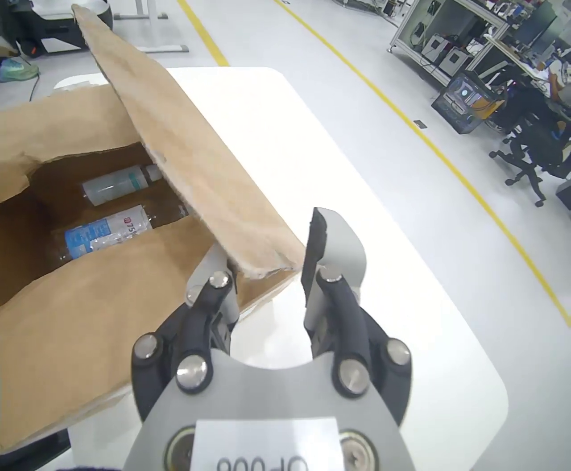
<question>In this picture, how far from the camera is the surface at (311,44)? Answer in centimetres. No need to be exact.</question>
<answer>Its depth is about 229 centimetres.</answer>
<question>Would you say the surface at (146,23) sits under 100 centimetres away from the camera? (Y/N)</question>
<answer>N</answer>
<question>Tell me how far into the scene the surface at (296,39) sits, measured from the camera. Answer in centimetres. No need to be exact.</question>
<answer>Maybe 228 centimetres.</answer>
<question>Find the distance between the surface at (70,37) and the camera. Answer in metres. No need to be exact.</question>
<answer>The camera is 1.34 metres from the surface at (70,37).</answer>
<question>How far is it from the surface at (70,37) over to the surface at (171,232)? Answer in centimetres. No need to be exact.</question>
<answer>Straight line: 221 centimetres.</answer>
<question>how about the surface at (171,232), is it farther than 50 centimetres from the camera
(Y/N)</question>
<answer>N</answer>
